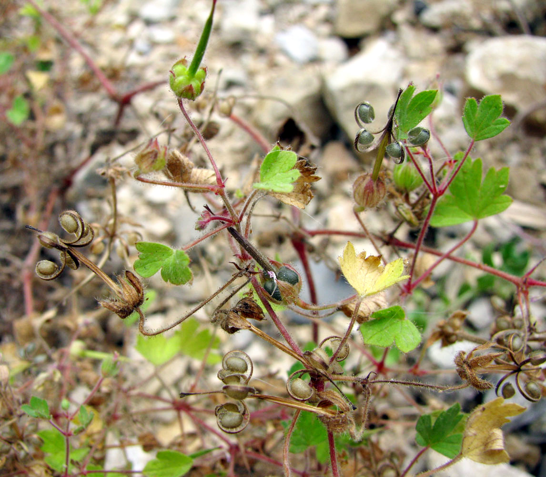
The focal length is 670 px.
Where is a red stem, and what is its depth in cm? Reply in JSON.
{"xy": [308, 276], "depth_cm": 16.6}
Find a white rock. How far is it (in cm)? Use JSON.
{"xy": [363, 85], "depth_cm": 23.5}
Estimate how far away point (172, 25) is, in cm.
27.5
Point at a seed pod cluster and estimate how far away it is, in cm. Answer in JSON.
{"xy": [234, 391], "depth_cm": 11.3}
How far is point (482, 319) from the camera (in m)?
0.201
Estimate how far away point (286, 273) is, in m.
0.121
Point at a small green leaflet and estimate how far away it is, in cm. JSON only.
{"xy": [179, 344], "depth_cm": 16.9}
